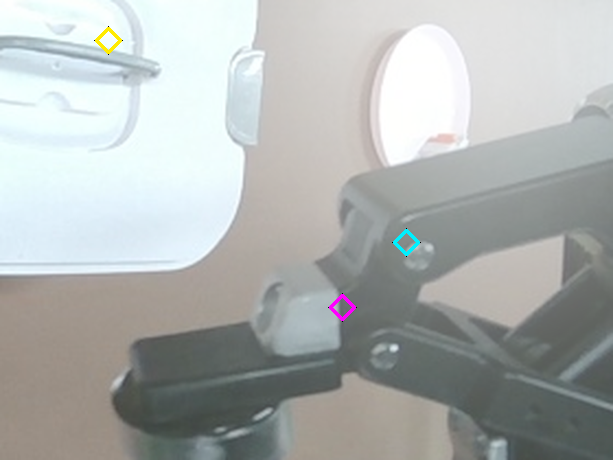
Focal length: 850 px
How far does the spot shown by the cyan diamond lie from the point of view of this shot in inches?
6.8 inches
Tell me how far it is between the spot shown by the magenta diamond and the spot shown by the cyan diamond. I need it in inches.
0.7 inches
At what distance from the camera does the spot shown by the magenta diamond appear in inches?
6.9 inches
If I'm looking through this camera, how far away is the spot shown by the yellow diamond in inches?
19.4 inches
